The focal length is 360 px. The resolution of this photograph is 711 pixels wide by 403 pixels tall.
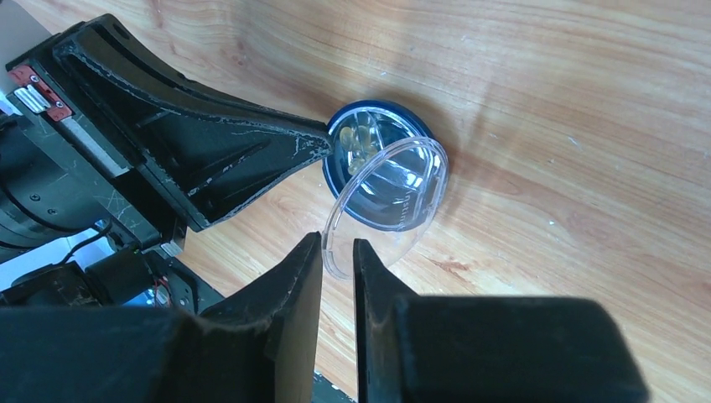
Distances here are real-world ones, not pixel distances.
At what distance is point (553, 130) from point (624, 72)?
31 millimetres

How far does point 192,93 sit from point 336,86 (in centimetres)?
7.8

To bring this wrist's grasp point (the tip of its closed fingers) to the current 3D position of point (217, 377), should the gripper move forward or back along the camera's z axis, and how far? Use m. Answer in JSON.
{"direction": "back", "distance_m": 0.098}

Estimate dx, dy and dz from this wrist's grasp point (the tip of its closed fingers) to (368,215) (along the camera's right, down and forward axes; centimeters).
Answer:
(1.6, -0.9, 6.3)

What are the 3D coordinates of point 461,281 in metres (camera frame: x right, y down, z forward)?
(0.065, 0.049, 0.214)

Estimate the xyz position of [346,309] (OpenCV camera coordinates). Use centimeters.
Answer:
(-0.4, 8.8, 28.8)

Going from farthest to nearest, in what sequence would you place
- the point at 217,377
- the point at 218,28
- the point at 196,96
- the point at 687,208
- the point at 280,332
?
the point at 218,28 > the point at 196,96 > the point at 687,208 > the point at 280,332 > the point at 217,377

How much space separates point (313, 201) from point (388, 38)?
4.84 inches

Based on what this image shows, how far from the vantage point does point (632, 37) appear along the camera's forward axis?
127mm

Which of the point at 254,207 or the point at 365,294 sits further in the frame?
the point at 254,207

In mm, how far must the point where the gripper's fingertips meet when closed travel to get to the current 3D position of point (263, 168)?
69

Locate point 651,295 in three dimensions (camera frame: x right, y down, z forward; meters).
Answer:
(0.133, 0.042, 0.158)

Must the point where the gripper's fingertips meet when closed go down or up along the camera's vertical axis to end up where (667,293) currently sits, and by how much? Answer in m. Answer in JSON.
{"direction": "down", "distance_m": 0.023}

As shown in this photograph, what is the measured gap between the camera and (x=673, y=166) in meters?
0.136

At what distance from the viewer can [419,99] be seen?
0.182 m

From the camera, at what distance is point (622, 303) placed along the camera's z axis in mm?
167

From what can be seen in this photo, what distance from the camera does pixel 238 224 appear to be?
0.327 metres

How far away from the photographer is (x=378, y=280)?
9.5 cm

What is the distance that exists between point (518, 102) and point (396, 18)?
7.0 centimetres

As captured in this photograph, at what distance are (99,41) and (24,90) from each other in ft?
0.108

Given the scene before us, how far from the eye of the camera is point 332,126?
0.668ft

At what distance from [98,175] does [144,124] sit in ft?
0.093

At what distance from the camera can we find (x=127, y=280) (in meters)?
0.437

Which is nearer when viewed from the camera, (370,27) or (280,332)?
(280,332)

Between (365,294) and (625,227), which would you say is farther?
(625,227)

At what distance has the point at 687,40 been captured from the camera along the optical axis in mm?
120

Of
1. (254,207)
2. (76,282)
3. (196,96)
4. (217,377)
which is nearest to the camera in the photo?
(217,377)
